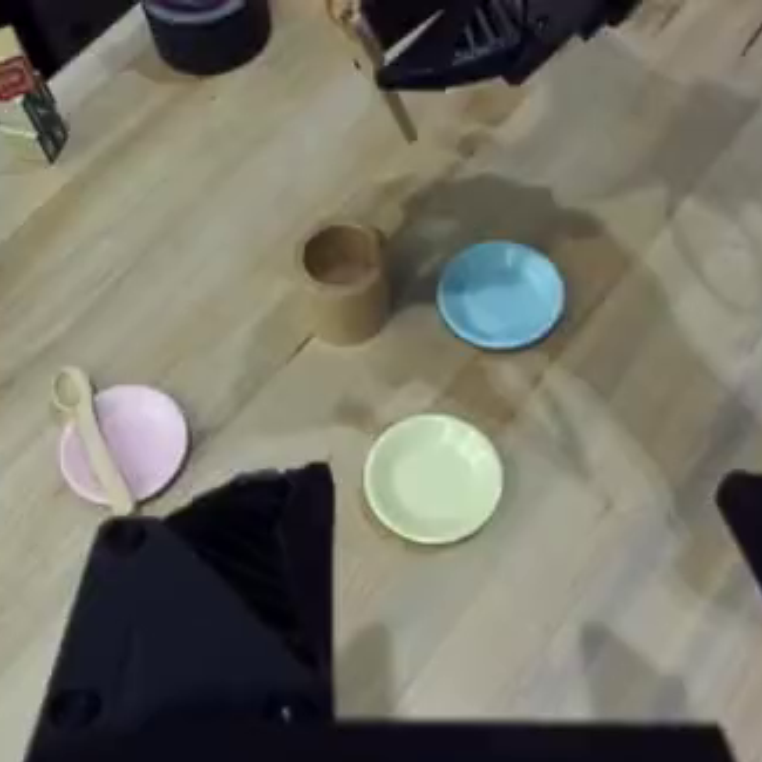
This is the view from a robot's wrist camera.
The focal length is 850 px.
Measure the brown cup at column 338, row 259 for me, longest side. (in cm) 7.4 centimeters
